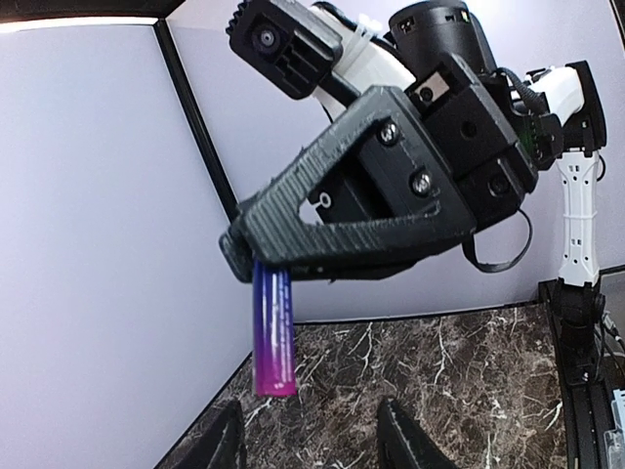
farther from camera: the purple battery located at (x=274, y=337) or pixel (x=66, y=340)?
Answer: pixel (x=66, y=340)
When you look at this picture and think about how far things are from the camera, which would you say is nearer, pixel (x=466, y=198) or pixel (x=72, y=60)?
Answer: pixel (x=466, y=198)
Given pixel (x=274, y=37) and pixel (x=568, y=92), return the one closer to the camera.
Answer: pixel (x=274, y=37)
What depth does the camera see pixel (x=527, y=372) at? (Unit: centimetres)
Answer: 44.6
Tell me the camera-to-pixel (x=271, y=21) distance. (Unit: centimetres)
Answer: 12.7
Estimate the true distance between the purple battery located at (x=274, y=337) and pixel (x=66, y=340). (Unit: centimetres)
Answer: 61.3
